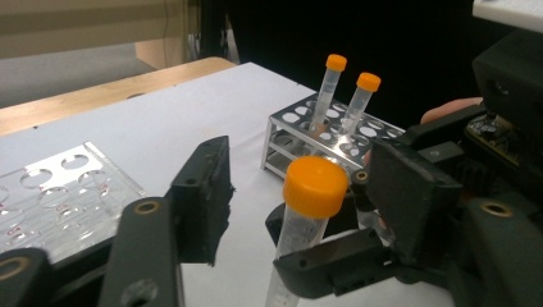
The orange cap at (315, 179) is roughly 2 centimeters across.
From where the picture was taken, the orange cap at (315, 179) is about 9 centimeters away.
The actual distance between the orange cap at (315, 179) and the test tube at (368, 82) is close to 21 centimeters.
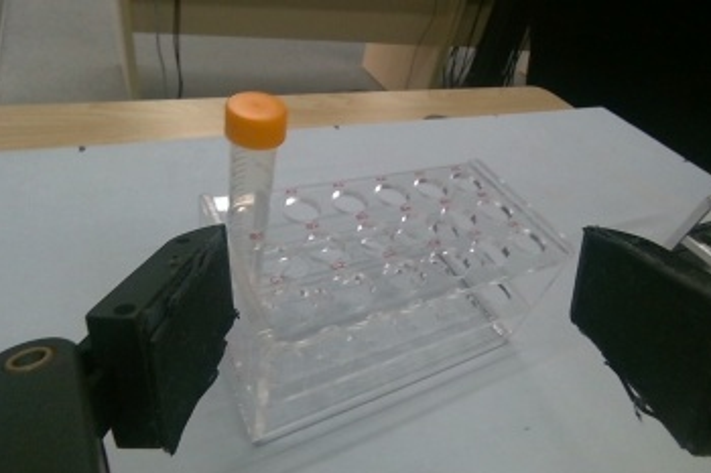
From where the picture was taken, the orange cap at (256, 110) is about 15 centimeters away.
